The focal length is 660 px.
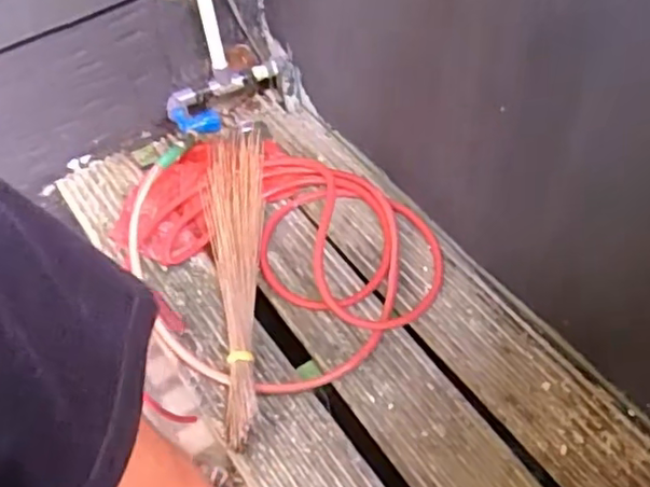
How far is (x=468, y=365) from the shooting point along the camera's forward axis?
3.173 ft

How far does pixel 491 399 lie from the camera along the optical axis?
93.7 cm

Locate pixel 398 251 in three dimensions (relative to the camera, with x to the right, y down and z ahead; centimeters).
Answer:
(12.3, 1.4, 109.6)

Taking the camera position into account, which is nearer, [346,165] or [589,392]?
[589,392]

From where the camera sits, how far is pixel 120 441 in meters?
0.309

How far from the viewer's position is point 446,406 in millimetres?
941

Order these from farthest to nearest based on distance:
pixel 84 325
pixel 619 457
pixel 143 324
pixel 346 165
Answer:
pixel 346 165 > pixel 619 457 > pixel 143 324 > pixel 84 325

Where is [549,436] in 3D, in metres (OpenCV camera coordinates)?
(0.310, 0.267, 0.894)

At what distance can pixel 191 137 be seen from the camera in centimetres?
111.3

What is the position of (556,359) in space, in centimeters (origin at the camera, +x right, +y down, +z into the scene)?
(34.4, 17.2, 96.0)

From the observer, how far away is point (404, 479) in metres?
0.894

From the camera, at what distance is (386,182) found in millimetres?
1156

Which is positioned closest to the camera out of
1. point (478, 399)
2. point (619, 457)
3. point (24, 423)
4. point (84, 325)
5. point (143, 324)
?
point (24, 423)

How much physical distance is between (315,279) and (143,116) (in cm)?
45.8

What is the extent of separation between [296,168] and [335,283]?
23.8cm

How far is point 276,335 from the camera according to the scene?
1042 millimetres

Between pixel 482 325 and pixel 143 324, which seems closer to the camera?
pixel 143 324

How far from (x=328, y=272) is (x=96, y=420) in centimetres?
82.4

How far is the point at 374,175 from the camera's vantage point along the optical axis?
1168mm

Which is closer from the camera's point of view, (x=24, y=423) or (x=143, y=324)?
(x=24, y=423)

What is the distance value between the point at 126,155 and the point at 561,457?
91.1 cm

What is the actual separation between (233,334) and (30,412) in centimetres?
74.4

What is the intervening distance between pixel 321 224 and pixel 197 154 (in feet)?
0.871
